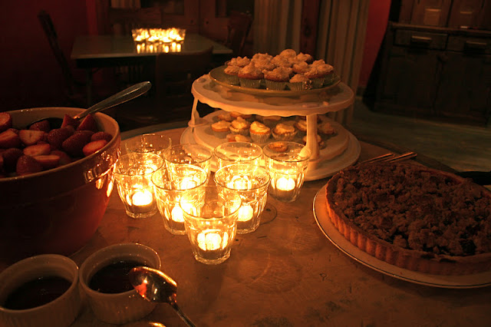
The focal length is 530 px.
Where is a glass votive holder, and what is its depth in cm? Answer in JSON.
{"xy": [211, 222], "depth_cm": 64.3}
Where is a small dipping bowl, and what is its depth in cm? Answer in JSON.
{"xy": [120, 299], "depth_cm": 57.4}
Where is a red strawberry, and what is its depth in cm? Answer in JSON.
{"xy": [76, 143], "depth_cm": 67.7}
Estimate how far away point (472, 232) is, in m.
0.668
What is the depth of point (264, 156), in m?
0.828
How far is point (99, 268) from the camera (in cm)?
61.0
